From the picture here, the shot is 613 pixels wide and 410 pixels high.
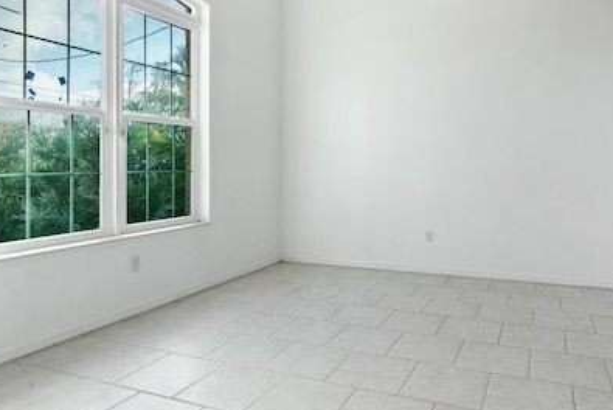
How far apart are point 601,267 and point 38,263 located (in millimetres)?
4329

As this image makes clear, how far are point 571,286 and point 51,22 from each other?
4606 millimetres

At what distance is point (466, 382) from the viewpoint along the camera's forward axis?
2.23 meters

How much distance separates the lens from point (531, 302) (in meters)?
3.36

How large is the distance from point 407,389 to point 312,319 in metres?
1.17

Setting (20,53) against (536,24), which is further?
(536,24)

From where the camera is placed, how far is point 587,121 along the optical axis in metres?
3.48

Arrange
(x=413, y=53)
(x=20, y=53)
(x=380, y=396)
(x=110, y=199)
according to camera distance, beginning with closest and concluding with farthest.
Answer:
(x=380, y=396)
(x=20, y=53)
(x=110, y=199)
(x=413, y=53)

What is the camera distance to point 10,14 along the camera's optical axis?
111 inches

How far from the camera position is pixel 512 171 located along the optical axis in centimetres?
385

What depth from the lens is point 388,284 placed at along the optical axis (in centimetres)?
407

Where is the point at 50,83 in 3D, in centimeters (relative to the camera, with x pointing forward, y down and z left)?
(307, -83, 166)

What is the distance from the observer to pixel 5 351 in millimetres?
2861

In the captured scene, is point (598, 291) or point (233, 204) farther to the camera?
point (233, 204)

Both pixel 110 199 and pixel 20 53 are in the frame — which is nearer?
pixel 20 53

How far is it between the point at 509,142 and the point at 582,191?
2.61 feet

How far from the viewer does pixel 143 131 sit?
12.3 ft

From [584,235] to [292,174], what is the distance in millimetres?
3129

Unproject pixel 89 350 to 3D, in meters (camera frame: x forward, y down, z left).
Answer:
(2.98, 0.85, 1.28)

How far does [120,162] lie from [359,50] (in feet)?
8.46

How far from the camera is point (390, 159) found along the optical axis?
14.6ft

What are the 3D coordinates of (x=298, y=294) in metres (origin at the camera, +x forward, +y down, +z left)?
(3.92, 0.76, 0.03)

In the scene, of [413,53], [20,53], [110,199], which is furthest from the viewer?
[413,53]
